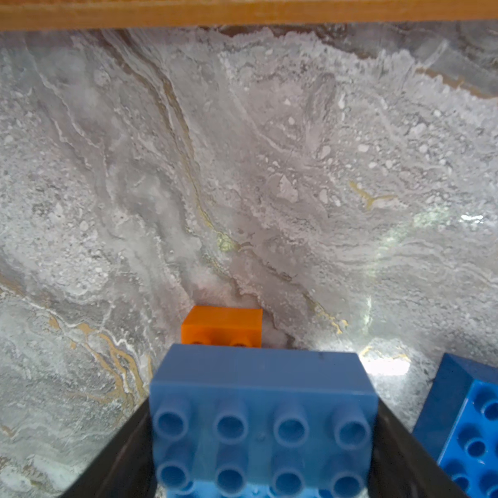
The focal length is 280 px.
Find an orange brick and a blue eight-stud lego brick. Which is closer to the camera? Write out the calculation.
Orange brick: pixel (222, 324), depth ≈ 11.0 cm
Blue eight-stud lego brick: pixel (259, 378), depth ≈ 7.9 cm
Compare the depths: 7.9 < 11.0
Closer: blue eight-stud lego brick
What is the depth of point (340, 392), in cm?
7.6
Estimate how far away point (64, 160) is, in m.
0.119
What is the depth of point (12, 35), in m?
0.112
